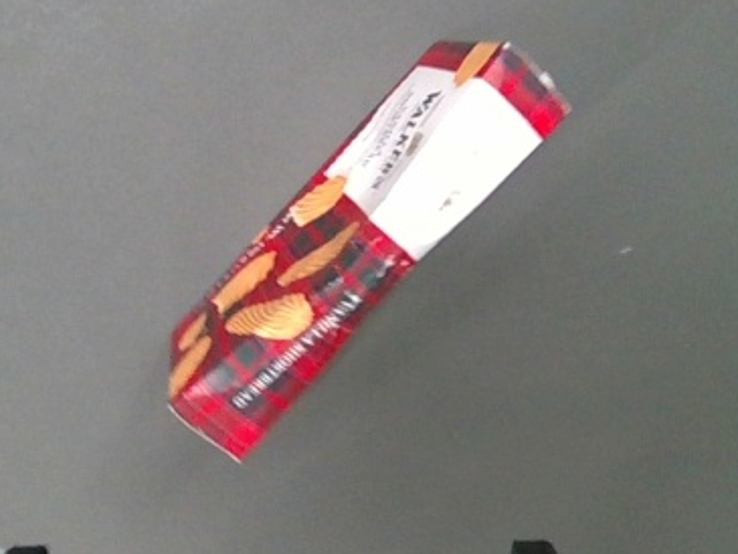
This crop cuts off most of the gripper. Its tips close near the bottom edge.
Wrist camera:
the red cookie box near (356, 245) camera range: 33.2 cm
the red cookie box near (356, 245) offset from gripper (L/R): right: 2.3 cm
